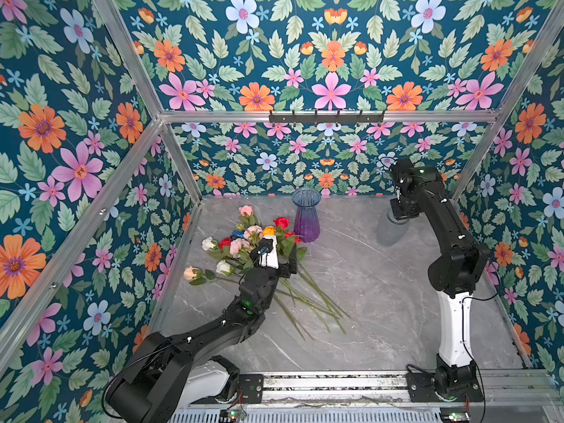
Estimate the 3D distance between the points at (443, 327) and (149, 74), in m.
1.123
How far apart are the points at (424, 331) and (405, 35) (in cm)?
88.9
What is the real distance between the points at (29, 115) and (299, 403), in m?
0.906
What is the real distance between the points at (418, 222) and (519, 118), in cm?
48.4
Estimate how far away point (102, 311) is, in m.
0.725
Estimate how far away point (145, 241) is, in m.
0.913
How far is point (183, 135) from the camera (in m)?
1.017
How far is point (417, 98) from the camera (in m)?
0.909
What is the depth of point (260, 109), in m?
0.937
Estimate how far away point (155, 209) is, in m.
0.965
